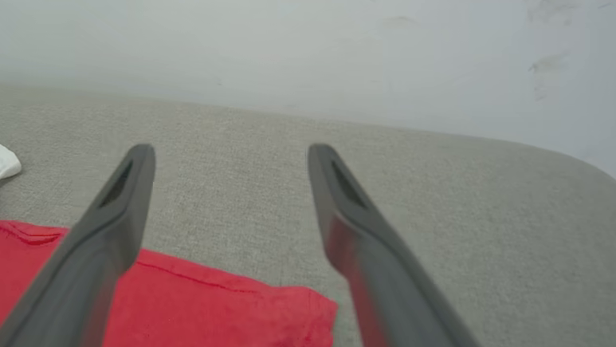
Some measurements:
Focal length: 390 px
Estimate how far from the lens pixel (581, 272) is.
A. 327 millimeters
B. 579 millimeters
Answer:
A.
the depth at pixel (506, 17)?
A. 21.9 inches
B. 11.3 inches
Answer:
A.
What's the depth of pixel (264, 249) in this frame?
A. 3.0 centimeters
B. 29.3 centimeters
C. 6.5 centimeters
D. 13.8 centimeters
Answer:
B.
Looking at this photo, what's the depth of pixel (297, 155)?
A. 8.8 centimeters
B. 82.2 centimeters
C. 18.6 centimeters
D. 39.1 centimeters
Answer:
D.
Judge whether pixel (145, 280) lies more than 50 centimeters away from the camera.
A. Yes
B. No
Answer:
B.
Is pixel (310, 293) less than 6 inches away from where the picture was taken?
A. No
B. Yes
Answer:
A.
